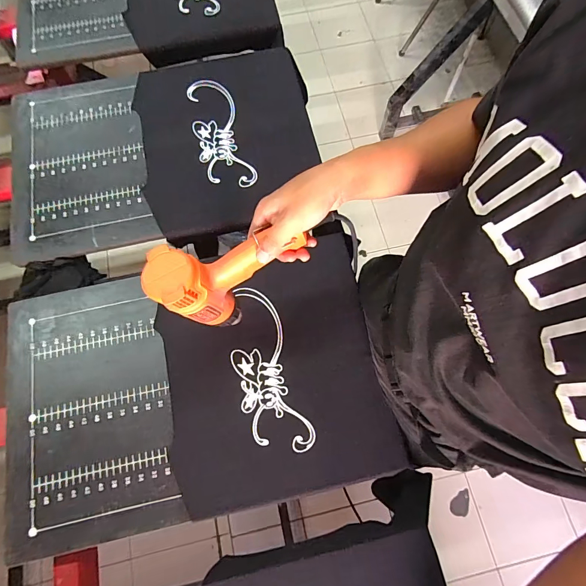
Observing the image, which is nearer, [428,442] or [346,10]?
[428,442]

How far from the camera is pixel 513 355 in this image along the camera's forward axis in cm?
26.9

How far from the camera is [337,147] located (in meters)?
1.803

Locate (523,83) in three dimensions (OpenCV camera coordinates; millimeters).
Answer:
(161, -146, 247)

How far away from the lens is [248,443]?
54.8 centimetres

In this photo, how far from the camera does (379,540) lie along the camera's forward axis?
0.508 metres

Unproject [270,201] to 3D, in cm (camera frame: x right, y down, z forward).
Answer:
(-2.5, -10.1, 38.7)

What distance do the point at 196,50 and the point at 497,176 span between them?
89.4 centimetres

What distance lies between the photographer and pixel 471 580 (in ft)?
4.029

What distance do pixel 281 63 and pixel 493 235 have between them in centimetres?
72.6

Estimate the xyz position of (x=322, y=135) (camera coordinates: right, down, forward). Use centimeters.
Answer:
(17.6, -93.5, 209.4)

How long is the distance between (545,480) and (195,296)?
40.1cm

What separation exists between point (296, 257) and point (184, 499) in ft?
1.306

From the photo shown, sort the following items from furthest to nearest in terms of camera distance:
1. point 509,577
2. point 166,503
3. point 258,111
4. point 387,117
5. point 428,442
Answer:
1. point 387,117
2. point 509,577
3. point 258,111
4. point 166,503
5. point 428,442

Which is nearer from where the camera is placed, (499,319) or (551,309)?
(551,309)

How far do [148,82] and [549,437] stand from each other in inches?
34.80

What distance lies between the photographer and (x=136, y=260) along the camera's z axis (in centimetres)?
70.5

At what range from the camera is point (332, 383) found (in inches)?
22.85

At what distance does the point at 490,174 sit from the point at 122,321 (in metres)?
0.575

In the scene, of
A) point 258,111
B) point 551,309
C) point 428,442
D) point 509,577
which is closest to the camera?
point 551,309

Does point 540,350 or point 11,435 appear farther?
point 11,435

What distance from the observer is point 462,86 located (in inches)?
76.46

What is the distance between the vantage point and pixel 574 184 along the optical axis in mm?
216
